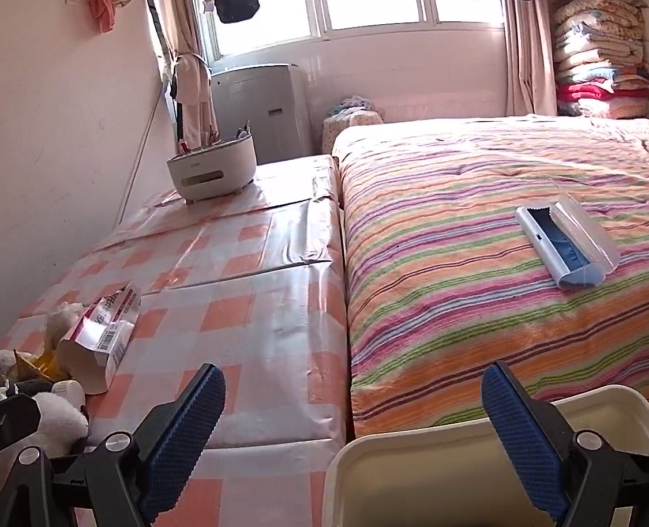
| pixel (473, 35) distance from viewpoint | 2143 mm |
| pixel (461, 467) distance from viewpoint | 182 mm |
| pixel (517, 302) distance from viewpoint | 274 mm |
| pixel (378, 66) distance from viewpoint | 2332 mm |
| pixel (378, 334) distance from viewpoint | 311 mm |
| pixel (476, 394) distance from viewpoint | 234 mm |
